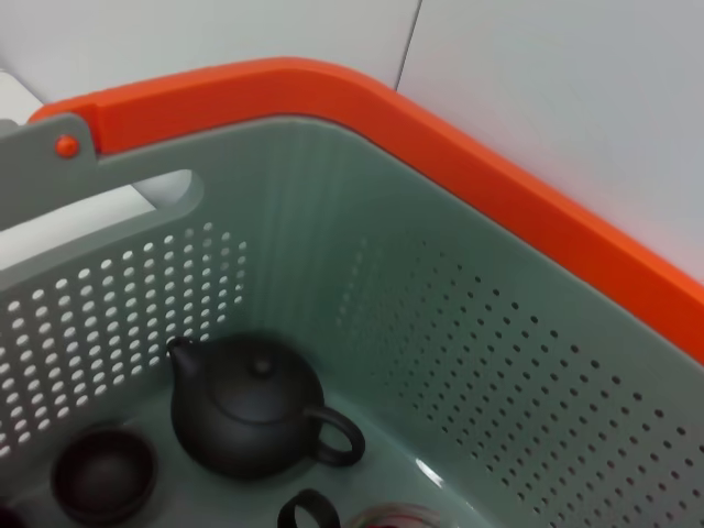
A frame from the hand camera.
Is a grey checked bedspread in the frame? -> no
Are the camera and the dark teapot less than 80 centimeters apart? -> yes
Find a small dark teacup. Give the pixel, then the depth in centimetres. -> (105, 474), 34 centimeters
Locate a ruler and estimate the distance from the camera (centimetres). -> not found
